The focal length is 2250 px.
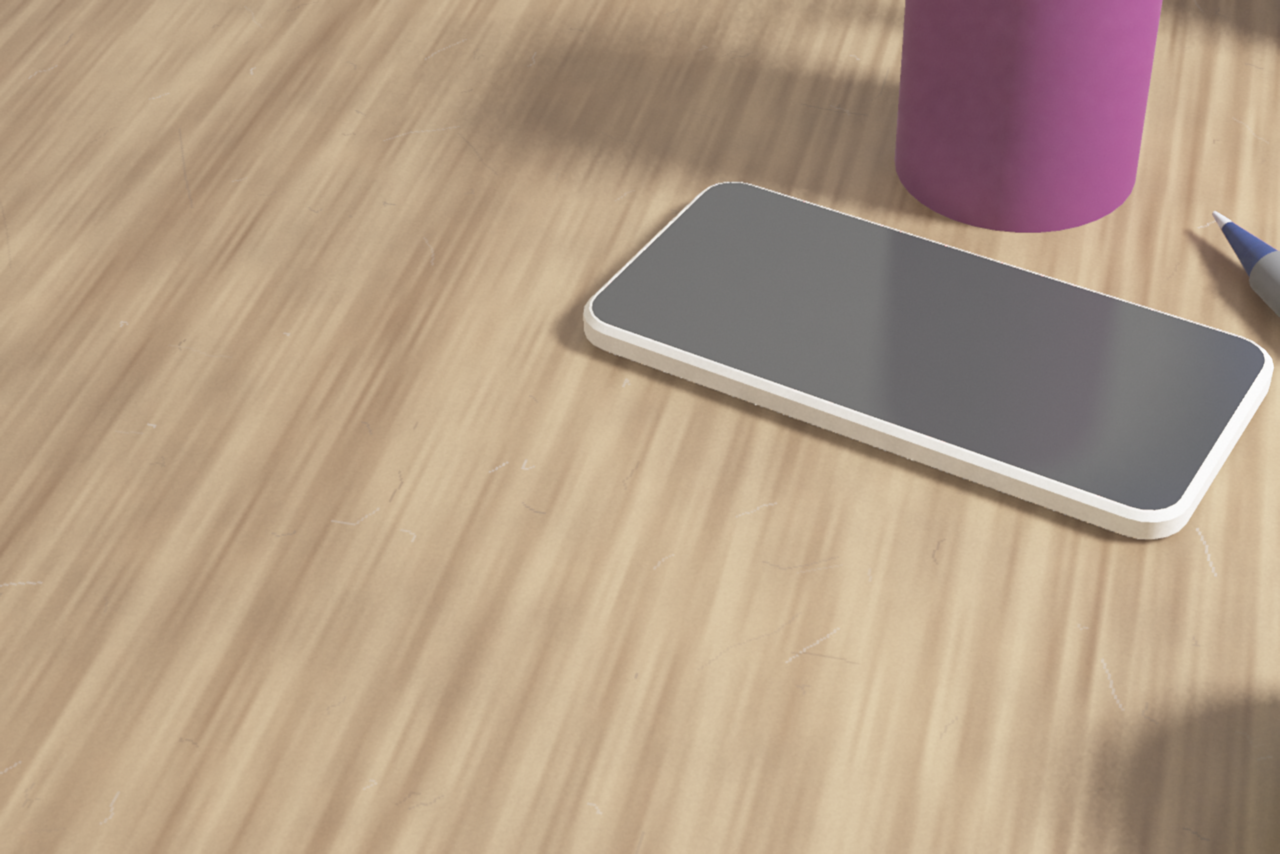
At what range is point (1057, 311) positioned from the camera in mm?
548

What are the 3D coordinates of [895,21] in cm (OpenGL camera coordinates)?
(7.7, 12.2, -67.7)

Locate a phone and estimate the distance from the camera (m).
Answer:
(938,356), 0.535 m

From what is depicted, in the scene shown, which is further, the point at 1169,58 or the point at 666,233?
the point at 1169,58

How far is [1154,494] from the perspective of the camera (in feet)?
1.625

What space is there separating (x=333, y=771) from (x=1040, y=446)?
0.176 metres

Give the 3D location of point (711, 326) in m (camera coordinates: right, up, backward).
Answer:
(0.017, 0.024, -0.546)

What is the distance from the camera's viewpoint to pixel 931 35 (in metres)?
0.570

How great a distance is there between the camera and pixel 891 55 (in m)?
0.661

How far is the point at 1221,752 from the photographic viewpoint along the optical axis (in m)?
0.447

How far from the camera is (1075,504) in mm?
498

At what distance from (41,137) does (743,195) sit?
201 millimetres

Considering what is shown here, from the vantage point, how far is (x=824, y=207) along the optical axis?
0.585m

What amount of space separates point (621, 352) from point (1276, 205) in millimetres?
185

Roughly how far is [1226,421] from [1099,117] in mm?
97

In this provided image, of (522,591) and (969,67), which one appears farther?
(969,67)

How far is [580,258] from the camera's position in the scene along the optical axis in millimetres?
583
